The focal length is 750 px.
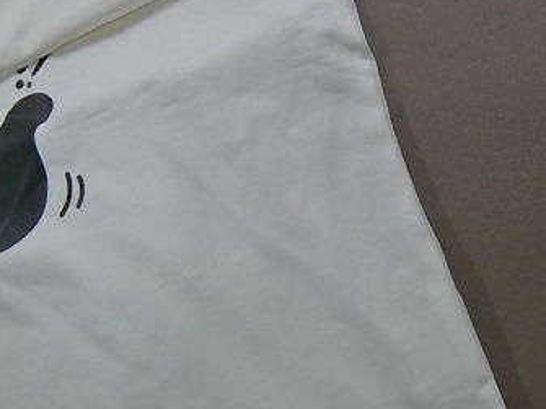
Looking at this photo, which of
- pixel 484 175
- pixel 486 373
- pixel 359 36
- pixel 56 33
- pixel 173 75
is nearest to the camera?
pixel 486 373

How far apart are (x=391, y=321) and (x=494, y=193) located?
66 mm

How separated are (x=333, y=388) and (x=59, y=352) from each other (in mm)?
131

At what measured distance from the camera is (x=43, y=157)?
377 millimetres

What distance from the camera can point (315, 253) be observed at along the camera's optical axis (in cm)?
31.8

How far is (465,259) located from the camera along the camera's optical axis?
0.297 m

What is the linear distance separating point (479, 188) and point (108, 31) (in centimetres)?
19.8

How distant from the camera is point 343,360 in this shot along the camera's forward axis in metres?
0.304

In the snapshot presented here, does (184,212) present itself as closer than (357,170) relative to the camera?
No

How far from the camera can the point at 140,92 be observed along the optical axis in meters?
0.365

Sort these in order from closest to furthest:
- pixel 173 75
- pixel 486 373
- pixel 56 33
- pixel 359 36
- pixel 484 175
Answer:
1. pixel 486 373
2. pixel 484 175
3. pixel 359 36
4. pixel 173 75
5. pixel 56 33

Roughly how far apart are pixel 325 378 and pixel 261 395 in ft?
0.094

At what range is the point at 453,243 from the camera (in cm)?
30.0

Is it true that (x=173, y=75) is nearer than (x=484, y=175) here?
No

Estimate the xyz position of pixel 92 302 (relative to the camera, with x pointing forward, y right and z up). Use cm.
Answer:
(35.1, -8.2, -4.5)

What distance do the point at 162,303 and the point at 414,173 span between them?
0.411 ft

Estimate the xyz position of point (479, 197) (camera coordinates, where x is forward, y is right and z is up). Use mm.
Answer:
(299, 84, 3)

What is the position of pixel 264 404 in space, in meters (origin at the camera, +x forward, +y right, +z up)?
(0.312, -0.003, -0.084)

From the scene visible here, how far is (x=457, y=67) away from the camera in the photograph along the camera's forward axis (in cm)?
31.4

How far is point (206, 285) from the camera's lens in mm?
333

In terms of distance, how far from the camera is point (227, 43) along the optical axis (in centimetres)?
35.5
